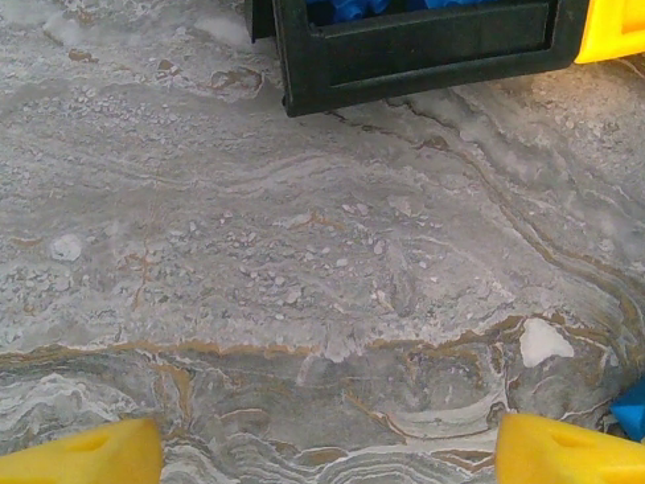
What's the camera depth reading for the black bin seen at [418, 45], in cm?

19 cm.

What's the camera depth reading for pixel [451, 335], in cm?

19 cm.

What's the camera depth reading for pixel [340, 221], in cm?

20 cm.

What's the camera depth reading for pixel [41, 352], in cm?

17 cm.

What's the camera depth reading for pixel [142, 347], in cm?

18 cm.

